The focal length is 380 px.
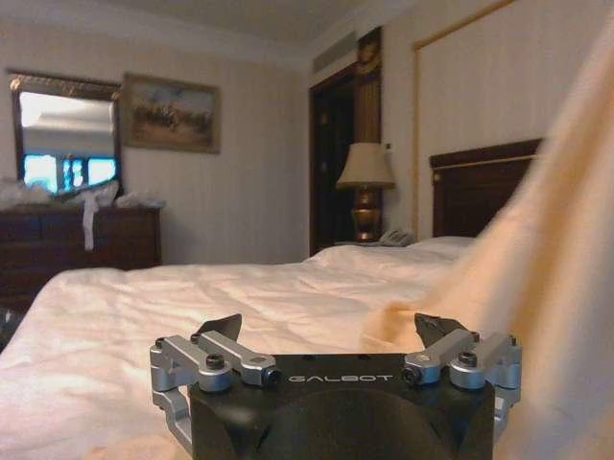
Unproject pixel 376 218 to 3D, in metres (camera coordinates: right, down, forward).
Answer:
(0.497, -0.117, 2.798)

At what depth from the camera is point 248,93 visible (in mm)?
3722

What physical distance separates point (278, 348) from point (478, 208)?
74.55 inches

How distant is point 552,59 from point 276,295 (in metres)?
1.83

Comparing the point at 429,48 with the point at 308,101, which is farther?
the point at 308,101

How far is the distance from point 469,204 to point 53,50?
3279 mm

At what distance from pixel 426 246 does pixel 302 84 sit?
8.923 feet

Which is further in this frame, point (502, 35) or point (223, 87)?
point (223, 87)

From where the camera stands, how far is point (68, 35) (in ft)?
9.73

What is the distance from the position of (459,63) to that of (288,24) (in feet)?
5.82

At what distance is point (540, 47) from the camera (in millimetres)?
1914

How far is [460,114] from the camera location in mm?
2344

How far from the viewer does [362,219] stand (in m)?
2.80

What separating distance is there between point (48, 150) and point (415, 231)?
2877 mm

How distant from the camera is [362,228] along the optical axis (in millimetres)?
2835

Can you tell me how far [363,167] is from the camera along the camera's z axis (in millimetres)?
2696

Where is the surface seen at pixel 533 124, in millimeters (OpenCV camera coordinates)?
(1168, -577, 1955)

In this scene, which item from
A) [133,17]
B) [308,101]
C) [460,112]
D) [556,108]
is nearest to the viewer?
[556,108]

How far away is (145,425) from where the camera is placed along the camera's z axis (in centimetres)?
43.2

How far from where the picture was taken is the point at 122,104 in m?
3.18

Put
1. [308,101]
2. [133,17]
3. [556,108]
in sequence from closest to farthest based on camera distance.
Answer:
1. [556,108]
2. [133,17]
3. [308,101]

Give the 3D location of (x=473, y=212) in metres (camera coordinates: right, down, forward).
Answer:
(0.969, -0.133, 2.228)

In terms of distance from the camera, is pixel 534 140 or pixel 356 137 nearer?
pixel 534 140
